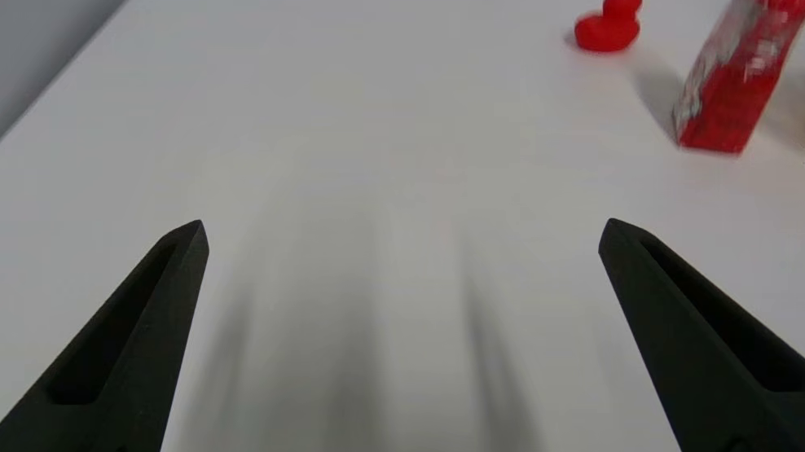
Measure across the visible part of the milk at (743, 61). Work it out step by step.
True size: about 4.5 cm
Endpoints: (705, 42), (778, 78)
Size in pixels = sqrt((778 - 705)^2 + (78 - 42)^2) = 81 px
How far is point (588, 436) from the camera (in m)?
0.189
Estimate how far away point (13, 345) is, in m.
0.228
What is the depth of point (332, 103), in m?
0.363
